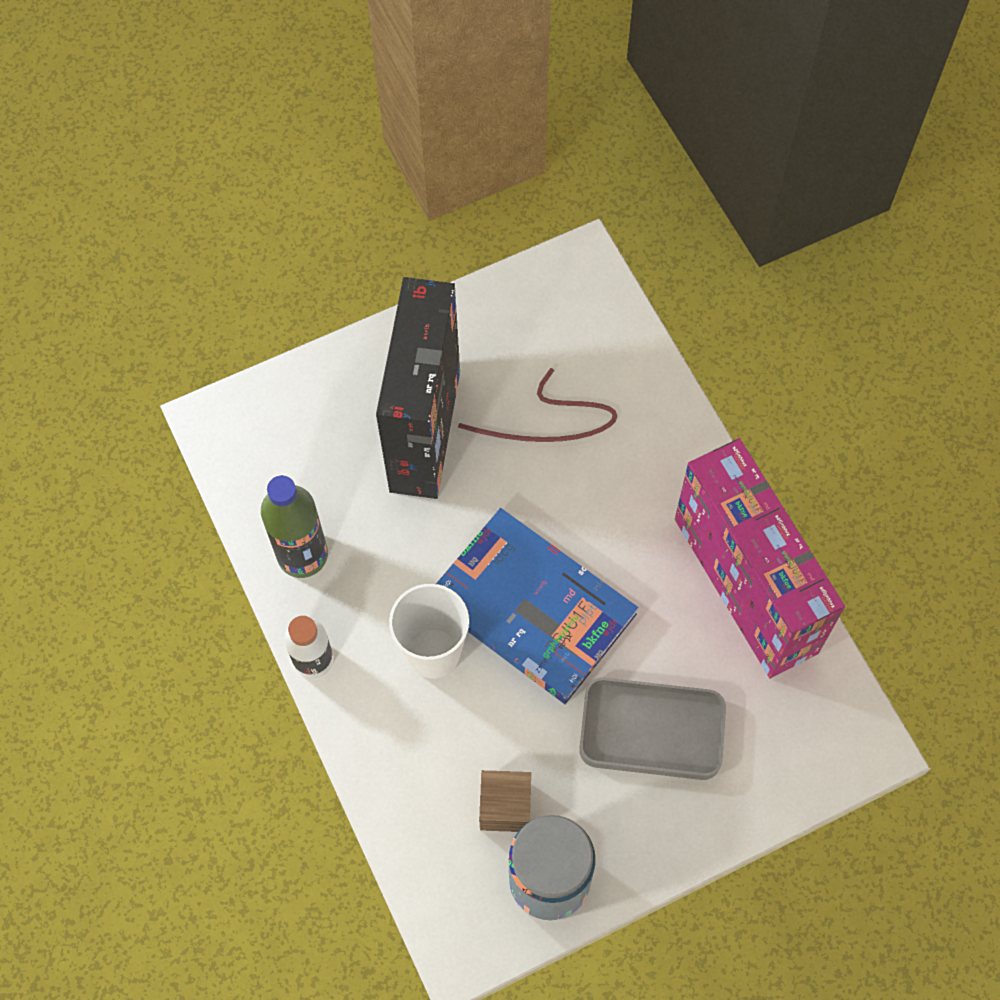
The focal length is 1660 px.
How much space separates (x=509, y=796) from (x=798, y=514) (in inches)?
51.67

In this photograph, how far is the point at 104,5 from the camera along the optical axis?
3.35 meters

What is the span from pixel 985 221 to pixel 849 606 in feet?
2.73

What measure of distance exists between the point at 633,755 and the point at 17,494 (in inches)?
60.47

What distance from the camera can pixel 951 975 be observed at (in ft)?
8.56

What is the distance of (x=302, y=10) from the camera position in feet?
10.98

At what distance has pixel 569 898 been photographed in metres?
1.64

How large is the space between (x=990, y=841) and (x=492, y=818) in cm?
126.9

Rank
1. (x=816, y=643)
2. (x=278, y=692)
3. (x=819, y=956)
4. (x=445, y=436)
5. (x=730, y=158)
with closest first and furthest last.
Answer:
(x=816, y=643)
(x=445, y=436)
(x=819, y=956)
(x=278, y=692)
(x=730, y=158)

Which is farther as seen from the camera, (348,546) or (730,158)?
(730,158)

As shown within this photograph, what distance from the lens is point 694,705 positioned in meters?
1.83

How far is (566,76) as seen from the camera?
10.762ft

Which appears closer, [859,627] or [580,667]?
[580,667]

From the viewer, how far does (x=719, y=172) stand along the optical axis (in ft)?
10.13

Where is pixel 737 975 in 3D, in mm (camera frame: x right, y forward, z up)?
(373, 2610, -747)

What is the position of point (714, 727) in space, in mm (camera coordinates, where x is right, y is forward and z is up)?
(235, 1819, -249)

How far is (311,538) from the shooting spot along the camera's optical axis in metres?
1.81
